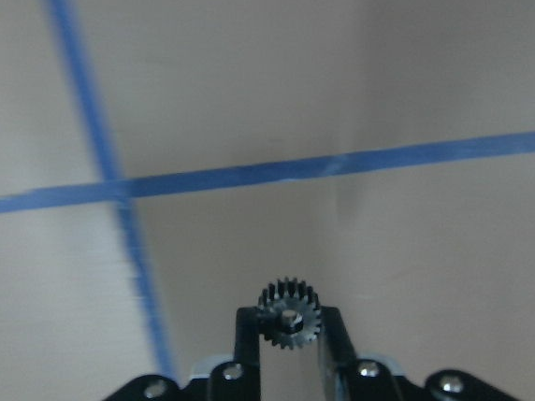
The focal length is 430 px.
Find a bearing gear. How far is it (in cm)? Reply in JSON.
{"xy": [287, 305], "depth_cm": 14.7}
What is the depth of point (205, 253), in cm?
21.8
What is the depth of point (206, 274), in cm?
22.1
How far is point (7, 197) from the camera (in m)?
0.207
